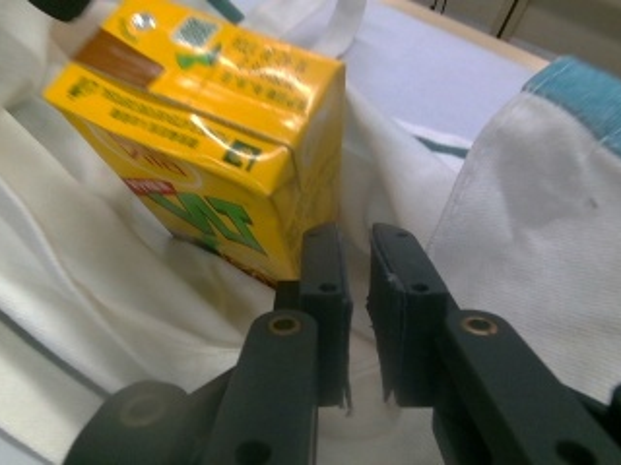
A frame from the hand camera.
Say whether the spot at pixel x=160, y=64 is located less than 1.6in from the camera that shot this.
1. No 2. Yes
1.

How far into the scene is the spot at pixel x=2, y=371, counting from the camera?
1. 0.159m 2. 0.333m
1.

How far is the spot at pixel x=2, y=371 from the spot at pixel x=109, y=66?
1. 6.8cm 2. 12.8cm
2.

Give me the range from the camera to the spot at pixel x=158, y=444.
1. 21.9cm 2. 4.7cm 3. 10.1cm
2.

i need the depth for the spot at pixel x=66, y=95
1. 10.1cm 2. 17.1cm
1.

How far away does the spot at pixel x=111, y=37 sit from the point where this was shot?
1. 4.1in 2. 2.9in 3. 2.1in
1.

